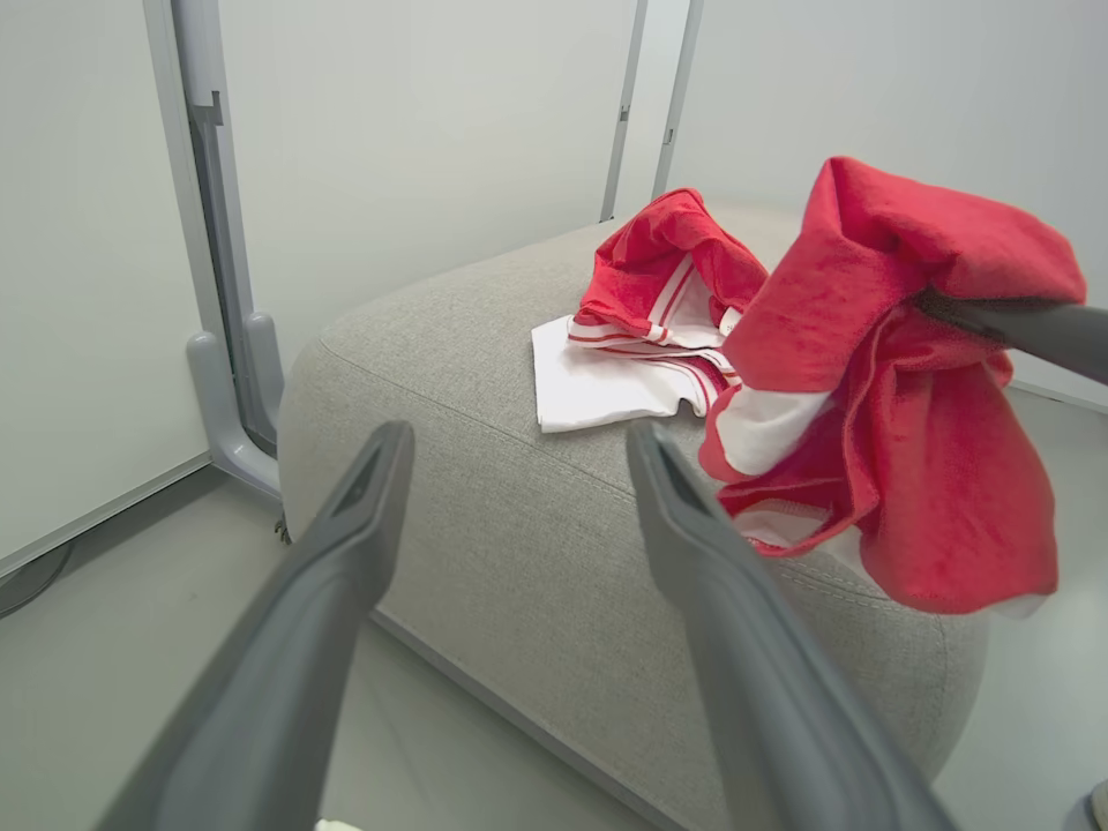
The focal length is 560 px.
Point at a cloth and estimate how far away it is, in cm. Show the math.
Location: (863, 428)
Edge pixels: (783, 556), (895, 177)
Apparent span = sqrt((895 - 783)**2 + (556 - 177)**2) = 395 px
Actual span ~ 13.1 cm
Depth = focal length * actual span / apparent span = 560 * 13.1 / 395 = 18.6 cm
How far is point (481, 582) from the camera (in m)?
0.400
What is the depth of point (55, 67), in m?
0.459
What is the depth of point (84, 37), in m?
0.469
